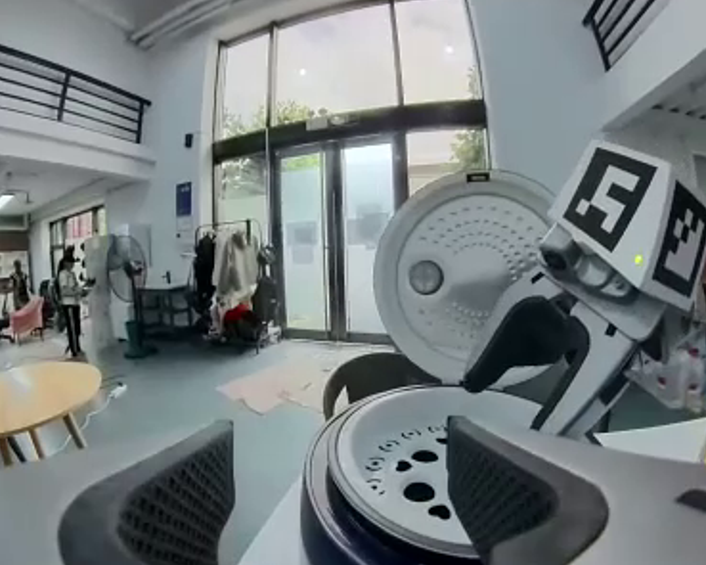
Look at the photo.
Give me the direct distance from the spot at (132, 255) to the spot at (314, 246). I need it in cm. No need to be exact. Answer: I'd say 297 cm.
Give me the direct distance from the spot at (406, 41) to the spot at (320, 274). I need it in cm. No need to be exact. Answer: I'd say 350 cm.
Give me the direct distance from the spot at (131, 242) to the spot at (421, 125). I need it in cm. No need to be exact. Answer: I'd say 466 cm.
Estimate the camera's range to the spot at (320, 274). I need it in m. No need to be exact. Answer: Close to 3.91 m.
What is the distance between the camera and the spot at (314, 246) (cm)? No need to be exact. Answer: 390 cm.
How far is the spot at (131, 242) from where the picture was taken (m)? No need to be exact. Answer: Approximately 3.97 m.
